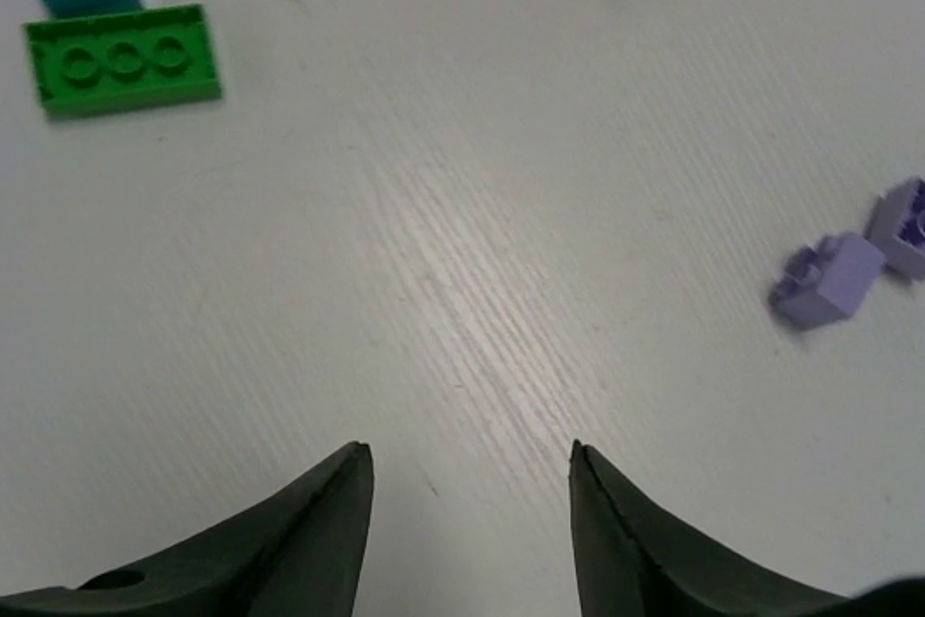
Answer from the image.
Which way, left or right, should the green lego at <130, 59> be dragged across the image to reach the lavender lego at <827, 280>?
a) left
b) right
b)
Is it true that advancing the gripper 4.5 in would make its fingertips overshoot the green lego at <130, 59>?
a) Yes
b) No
b)
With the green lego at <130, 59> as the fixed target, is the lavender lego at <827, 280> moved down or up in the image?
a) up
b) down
a)
